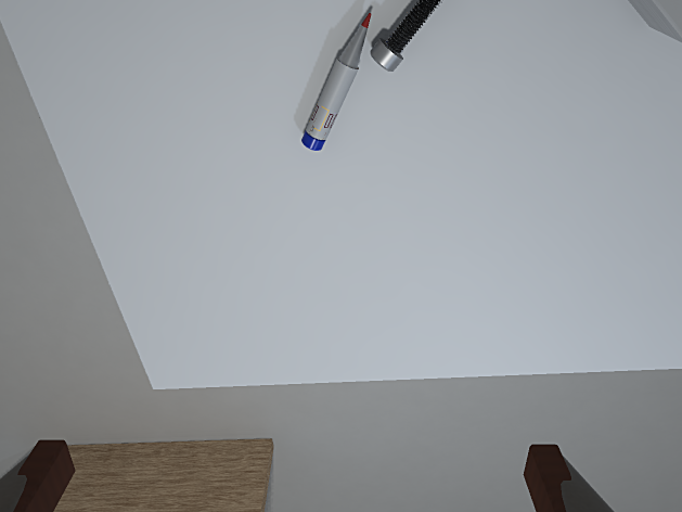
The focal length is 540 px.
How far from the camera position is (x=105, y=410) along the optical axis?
1.86m

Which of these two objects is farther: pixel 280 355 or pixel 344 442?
pixel 344 442

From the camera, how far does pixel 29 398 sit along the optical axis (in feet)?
6.00

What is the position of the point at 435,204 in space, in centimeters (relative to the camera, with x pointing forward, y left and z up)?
(39.4, -6.9, 3.8)

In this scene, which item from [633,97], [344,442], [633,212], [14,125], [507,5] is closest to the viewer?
[507,5]

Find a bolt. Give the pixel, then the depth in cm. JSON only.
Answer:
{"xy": [404, 33], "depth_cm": 31.3}

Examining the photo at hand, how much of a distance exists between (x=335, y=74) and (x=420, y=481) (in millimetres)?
1990

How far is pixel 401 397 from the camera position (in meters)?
1.78

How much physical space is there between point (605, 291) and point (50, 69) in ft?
1.43

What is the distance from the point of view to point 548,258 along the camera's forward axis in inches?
16.48

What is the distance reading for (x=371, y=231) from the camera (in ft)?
1.34

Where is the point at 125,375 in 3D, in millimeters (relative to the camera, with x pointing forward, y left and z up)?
(1754, 701, -389)

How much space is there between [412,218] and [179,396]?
160.3cm

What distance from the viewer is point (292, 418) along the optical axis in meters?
1.85

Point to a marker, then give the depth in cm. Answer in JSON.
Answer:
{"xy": [335, 90], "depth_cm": 33.3}

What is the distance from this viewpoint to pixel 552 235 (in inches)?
16.01

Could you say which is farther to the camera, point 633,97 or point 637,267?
point 637,267

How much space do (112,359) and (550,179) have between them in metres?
1.64

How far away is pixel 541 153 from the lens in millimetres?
369
